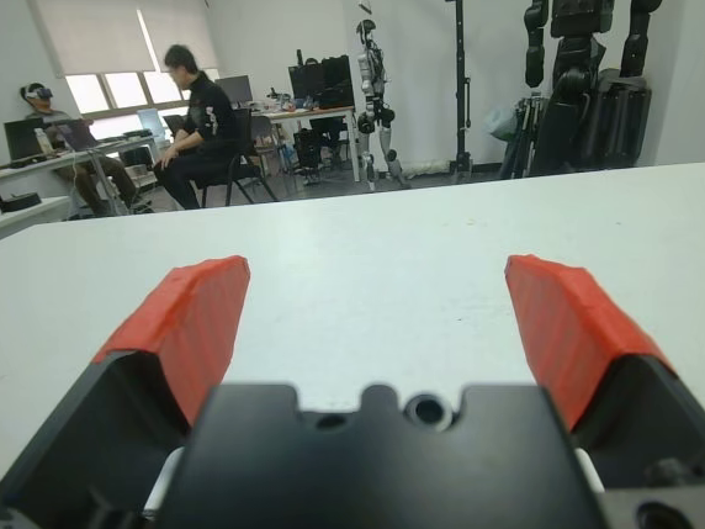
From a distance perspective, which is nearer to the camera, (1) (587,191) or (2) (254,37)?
(1) (587,191)

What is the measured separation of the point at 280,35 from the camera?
344.9cm

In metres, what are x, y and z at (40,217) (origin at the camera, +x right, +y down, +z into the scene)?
(-0.782, -0.115, 0.973)

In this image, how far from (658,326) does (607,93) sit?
7.364 feet

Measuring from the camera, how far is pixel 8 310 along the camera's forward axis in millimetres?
427

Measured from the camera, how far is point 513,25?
7.734 ft

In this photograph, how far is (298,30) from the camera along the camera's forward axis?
3383 mm

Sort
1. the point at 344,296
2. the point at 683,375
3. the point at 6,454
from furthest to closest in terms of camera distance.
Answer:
the point at 344,296 > the point at 6,454 > the point at 683,375

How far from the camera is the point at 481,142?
2675mm

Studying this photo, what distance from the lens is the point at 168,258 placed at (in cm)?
50.6

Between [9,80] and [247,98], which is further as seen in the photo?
[247,98]

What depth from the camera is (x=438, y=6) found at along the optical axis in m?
2.399

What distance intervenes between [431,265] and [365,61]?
229.0 cm

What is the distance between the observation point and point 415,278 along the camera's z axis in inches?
13.84

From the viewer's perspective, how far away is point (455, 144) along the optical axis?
269.7cm

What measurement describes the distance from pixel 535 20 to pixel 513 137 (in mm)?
798

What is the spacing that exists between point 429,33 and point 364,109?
63.4 centimetres

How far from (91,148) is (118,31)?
1638mm

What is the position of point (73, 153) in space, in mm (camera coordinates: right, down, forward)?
(-1634, -644, 2306)

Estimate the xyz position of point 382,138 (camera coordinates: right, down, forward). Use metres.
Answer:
(0.202, -0.821, 2.503)

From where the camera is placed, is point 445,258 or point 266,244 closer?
point 445,258

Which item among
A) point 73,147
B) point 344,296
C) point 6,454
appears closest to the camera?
point 6,454

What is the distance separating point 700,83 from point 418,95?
1.547 m
